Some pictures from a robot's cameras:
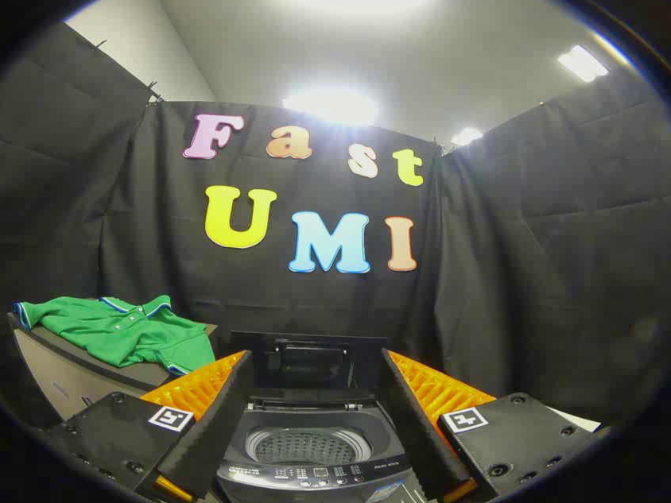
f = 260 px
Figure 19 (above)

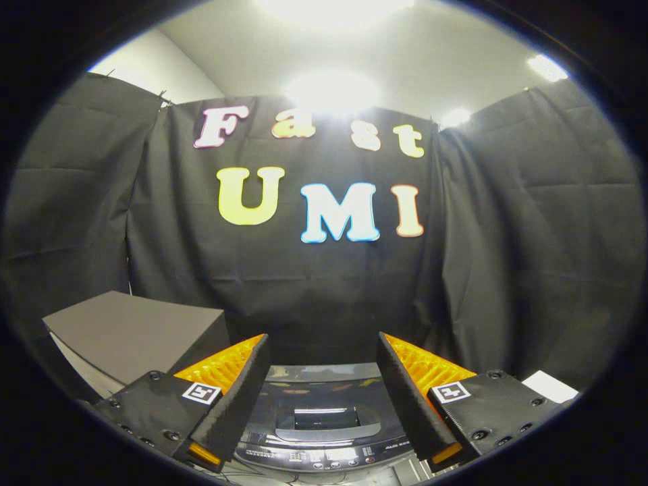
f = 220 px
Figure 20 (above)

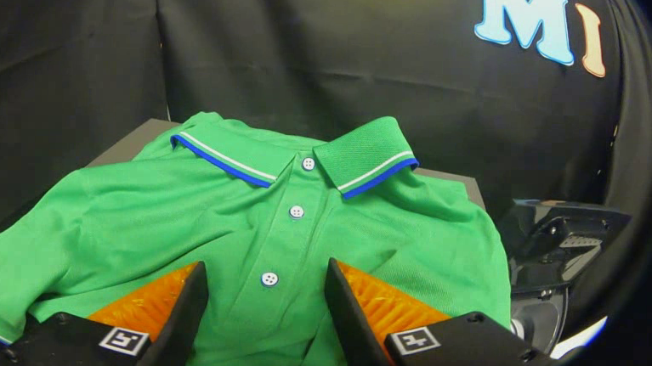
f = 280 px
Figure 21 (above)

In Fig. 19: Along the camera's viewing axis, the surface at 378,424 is forty-five centimetres out.
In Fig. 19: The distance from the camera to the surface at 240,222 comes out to one hundred nine centimetres.
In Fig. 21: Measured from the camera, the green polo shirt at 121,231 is thirteen centimetres away.
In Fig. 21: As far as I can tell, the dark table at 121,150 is twenty-two centimetres from the camera.
